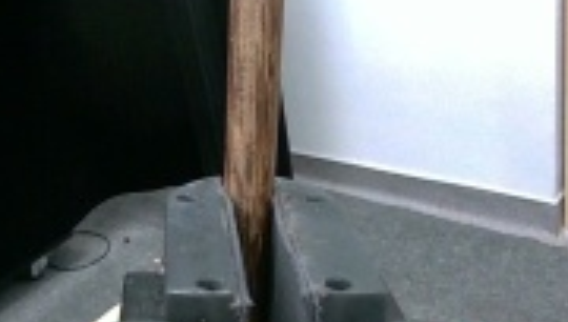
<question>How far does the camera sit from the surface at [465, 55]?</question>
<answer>160.3 centimetres or so.</answer>
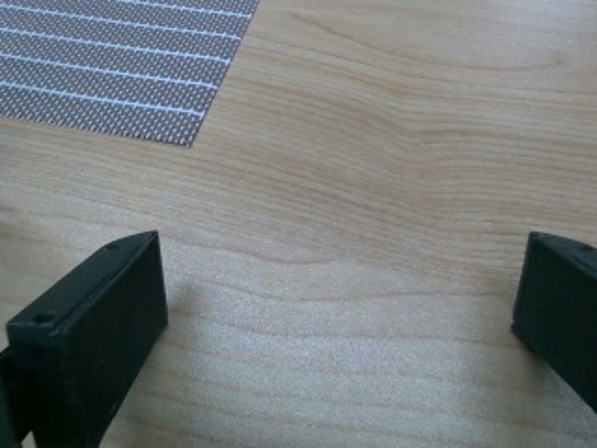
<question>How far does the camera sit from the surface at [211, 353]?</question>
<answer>9.8 centimetres or so.</answer>
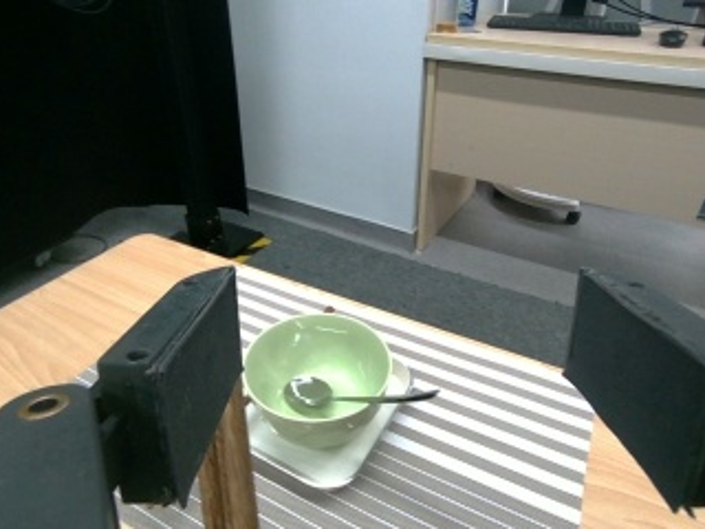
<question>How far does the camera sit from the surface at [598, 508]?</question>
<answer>35.3 centimetres or so.</answer>
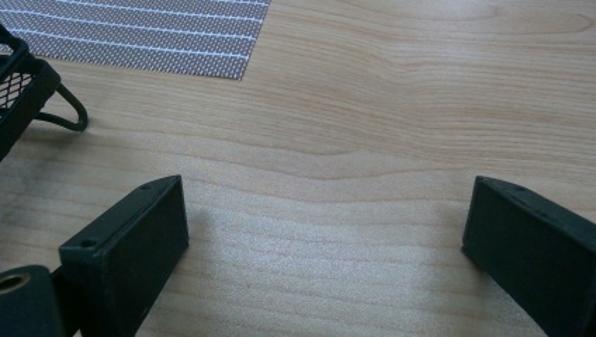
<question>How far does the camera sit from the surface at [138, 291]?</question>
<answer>6.3 centimetres or so.</answer>
